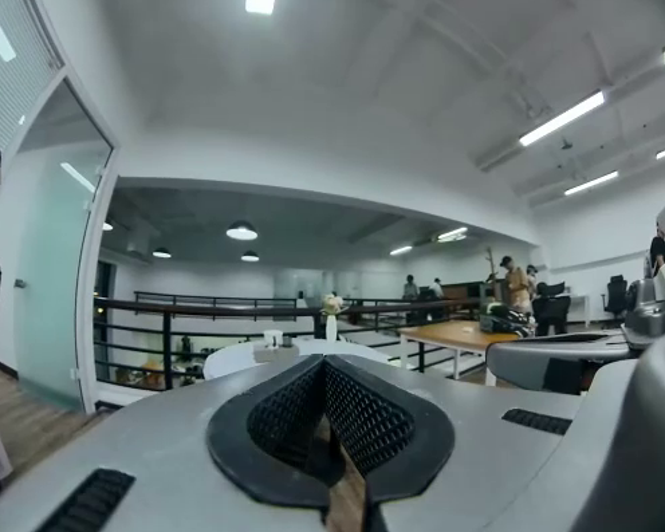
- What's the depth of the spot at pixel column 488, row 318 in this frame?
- 1.50 meters.
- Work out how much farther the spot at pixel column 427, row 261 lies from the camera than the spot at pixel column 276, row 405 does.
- 6.32 meters.
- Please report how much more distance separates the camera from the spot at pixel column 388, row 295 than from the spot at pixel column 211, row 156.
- 4.93 meters.
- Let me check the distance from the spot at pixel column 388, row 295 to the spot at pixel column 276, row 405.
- 6.78 meters.
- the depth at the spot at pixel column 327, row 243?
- 6.43 meters.
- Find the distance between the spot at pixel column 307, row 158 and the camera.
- 1.97 meters.
